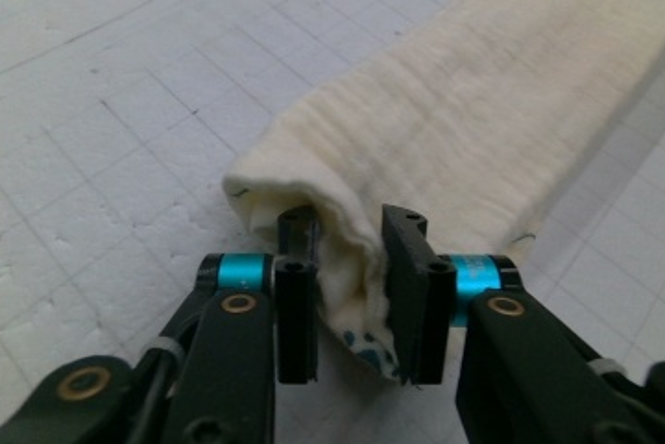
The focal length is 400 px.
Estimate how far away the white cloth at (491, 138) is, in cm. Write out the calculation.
True span ≈ 7.6 cm
Edges: (403, 39), (547, 200)
Span in the image = √((547 - 403)² + (200 - 39)²) = 216 px
Depth = focal length · true span / span in the image = 400 · 7.6 / 216 = 14.1 cm
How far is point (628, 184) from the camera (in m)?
0.141
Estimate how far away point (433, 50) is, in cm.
14.7
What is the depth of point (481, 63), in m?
0.152
